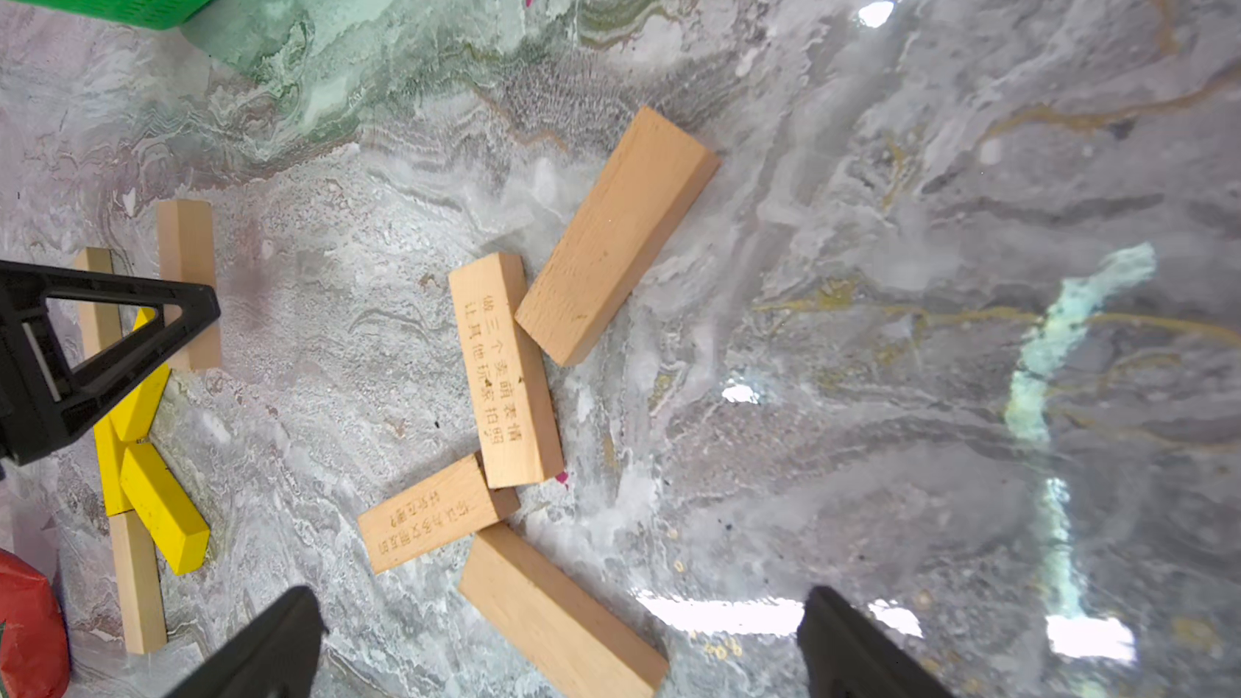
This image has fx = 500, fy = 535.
How long is the wooden block at <659, 169> from one end to the other (cm)?
Answer: 7.3 cm.
How wide is the wooden block at <659, 169>, for grasping purposes (cm)?
Answer: 2.7 cm.
